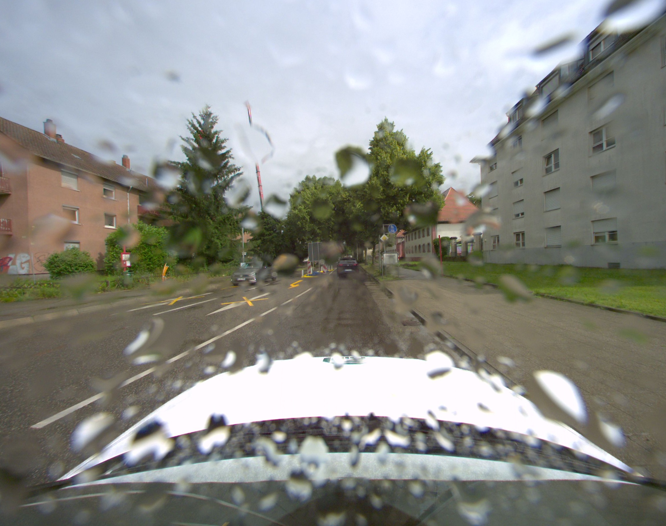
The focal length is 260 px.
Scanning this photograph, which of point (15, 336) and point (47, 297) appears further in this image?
point (47, 297)

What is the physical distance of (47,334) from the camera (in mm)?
5859

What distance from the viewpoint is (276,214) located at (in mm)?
51856

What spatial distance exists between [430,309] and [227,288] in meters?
11.6

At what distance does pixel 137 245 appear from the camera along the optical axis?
2224 centimetres

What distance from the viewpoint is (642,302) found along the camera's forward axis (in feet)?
18.9

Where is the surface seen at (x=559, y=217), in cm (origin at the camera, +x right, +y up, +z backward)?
(1611, 320, -1790)

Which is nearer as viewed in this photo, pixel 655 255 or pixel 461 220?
pixel 655 255

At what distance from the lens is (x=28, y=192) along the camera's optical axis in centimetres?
1875

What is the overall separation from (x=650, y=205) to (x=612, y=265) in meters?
3.63

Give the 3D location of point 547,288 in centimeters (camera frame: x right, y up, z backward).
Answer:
(723, -85, -853)

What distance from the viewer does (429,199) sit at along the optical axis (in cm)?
1727

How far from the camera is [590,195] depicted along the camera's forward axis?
15.5 m

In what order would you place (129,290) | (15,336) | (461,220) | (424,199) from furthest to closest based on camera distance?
(461,220) → (424,199) → (129,290) → (15,336)

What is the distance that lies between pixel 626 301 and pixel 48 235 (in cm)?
3139

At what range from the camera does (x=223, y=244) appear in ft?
89.0

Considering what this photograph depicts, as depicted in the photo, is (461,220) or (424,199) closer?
(424,199)

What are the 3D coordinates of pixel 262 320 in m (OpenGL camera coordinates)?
(-1.77, -1.42, -6.61)

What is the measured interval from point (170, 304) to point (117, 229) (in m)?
19.1

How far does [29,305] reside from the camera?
33.0 ft

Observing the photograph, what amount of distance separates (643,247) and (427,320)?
15228 mm

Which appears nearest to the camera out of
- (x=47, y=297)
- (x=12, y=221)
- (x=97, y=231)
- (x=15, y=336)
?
(x=15, y=336)

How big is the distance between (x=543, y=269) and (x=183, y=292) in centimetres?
1973
